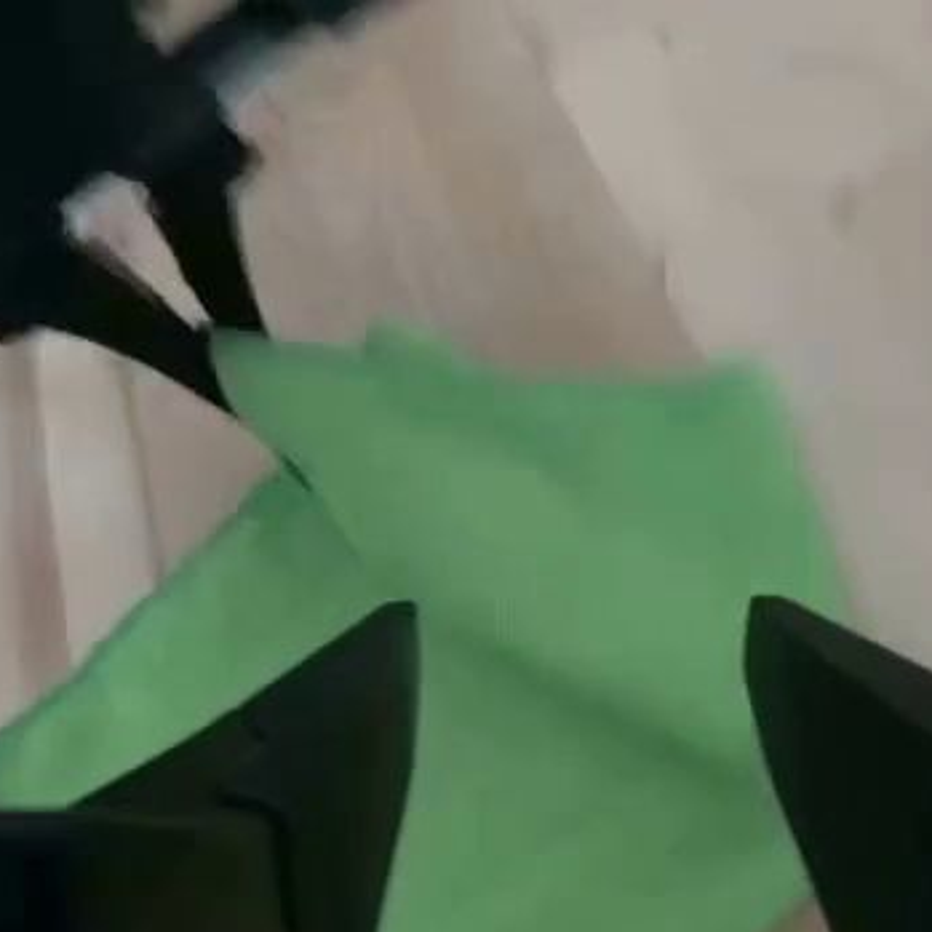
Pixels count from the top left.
Q1. What is the lateral distance, with direction, from the gripper tips to the green cloth @ (580, 511)? In m, please. Count left as positive.
A1. -0.011

Q2. How far is it, along the gripper's heading, from the fingertips to the green cloth @ (580, 511)? In m, please.
A2. 0.117

